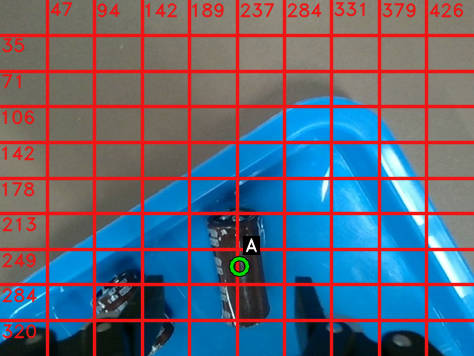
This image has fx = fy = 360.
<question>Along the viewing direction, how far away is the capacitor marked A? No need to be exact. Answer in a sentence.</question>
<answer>From the look of it, the capacitor marked A is 19 cm from the camera.</answer>
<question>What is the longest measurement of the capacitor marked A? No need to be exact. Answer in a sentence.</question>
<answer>The estimate for the length of the capacitor marked A is 6 cm.</answer>
